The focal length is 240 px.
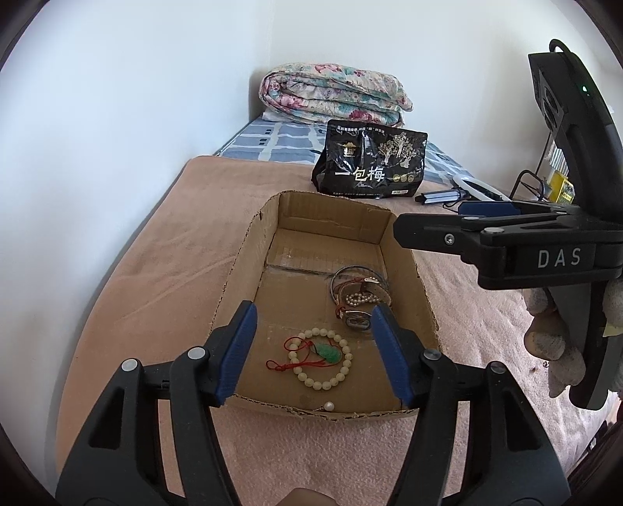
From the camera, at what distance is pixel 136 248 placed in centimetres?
27.9

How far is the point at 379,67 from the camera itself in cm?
122.2

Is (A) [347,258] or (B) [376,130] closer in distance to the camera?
(A) [347,258]

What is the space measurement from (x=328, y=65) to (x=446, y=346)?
1160 millimetres

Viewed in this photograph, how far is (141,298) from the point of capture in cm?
22.4

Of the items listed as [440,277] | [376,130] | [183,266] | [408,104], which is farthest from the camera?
[408,104]

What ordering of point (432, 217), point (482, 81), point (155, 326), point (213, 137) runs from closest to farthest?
point (432, 217) < point (155, 326) < point (213, 137) < point (482, 81)

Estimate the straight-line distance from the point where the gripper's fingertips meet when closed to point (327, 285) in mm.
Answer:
149

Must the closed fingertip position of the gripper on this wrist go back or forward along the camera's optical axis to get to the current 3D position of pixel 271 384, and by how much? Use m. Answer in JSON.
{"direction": "forward", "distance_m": 0.050}

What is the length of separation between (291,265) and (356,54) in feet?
5.134

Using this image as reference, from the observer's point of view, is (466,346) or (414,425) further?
(466,346)

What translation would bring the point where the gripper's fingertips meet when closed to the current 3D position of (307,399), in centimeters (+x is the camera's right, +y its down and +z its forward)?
(-0.4, 9.6, 4.3)

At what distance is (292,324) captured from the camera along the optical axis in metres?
0.234

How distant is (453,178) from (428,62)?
1222 mm

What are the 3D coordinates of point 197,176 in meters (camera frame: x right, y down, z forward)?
(-0.242, -0.144, 0.448)

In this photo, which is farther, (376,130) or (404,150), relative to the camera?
(404,150)

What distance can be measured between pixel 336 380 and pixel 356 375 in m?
0.022

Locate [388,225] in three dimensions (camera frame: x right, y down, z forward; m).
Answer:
(0.107, -0.027, 0.326)

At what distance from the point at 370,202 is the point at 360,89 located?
2.601 feet

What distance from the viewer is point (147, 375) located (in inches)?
2.42

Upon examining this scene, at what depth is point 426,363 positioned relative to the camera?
2.72 inches

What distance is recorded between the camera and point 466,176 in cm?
71.5

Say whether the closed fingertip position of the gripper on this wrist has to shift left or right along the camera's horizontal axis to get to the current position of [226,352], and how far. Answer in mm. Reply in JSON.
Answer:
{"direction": "left", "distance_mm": 31}

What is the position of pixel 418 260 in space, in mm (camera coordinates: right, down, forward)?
(162, 24, 341)

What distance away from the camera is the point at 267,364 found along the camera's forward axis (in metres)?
0.195

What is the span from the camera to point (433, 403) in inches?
2.03

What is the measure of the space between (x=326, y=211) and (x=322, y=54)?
1.442m
